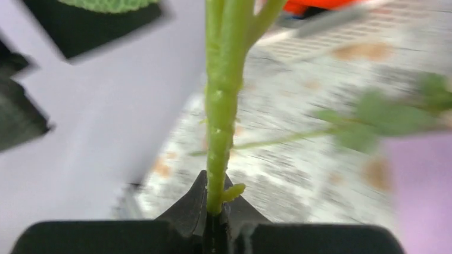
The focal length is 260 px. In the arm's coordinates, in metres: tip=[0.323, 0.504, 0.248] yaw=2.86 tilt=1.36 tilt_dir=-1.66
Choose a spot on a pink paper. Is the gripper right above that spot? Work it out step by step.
Pink paper: pixel (426, 157)
Spot straight below the gripper: (345, 217)
Gap right in the picture ≈ 0.093 m
Gap up in the picture ≈ 0.054 m
Picture right, in the arm's axes = (cos(yaw), sin(yaw)) = (cos(2.86), sin(2.86)) = (-0.961, 0.278)
Picture up, in the arm's axes = (-sin(yaw), cos(yaw)) = (-0.278, -0.961)
Move = gap right · picture right + gap up · picture up = 0.093 · (-0.961, 0.278) + 0.054 · (-0.278, -0.961) = (-0.104, -0.026) m
Goal = tip + move = (0.323, 0.504) + (-0.104, -0.026) = (0.219, 0.478) m
Distance to move = √((-0.104)² + (-0.026)²) = 0.107 m
Lined up (within 0.02 m)? 0.107 ≥ 0.02, so no
